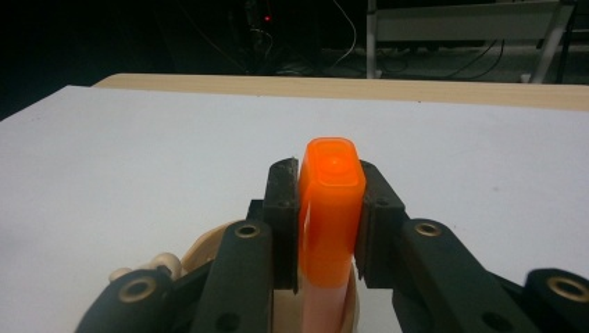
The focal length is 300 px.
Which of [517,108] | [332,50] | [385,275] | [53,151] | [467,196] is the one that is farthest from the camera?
[332,50]

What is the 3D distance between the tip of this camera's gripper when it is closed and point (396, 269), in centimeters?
4.4

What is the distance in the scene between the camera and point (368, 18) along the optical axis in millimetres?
1315

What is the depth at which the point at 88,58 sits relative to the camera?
1245mm

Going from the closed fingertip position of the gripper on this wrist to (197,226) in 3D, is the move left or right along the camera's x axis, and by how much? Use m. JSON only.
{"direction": "left", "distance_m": 0.086}

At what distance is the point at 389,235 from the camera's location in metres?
0.077

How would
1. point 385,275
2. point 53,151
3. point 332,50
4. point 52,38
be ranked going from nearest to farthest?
point 385,275, point 53,151, point 52,38, point 332,50

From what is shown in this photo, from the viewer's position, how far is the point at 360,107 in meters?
0.331

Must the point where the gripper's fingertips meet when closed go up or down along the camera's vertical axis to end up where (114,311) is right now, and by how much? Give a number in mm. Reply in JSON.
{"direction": "down", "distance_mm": 17}

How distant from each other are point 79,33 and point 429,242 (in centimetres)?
153.1

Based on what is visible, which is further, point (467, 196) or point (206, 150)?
point (206, 150)

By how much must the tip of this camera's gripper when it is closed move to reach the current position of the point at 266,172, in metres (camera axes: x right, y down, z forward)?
(-0.034, -0.003, 0.166)

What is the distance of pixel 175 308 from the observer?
0.204 ft

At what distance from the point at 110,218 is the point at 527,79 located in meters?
1.591

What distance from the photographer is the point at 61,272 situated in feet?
0.750

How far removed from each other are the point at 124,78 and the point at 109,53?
0.886 m

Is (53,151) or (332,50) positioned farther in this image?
(332,50)

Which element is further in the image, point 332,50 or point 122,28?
point 332,50

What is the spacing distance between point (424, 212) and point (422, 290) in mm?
173

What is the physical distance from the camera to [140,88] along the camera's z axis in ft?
1.719

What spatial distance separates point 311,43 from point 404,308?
1.668 m

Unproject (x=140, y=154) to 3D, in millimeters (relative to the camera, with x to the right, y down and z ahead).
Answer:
(-169, -13, 334)

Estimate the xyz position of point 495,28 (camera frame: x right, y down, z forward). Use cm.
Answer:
(80.1, -55.0, 118.6)

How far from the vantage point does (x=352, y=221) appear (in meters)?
0.081

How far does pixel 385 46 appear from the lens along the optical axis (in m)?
1.620

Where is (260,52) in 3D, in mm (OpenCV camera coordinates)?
(-187, -656, 1719)

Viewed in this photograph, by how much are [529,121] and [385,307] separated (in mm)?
225
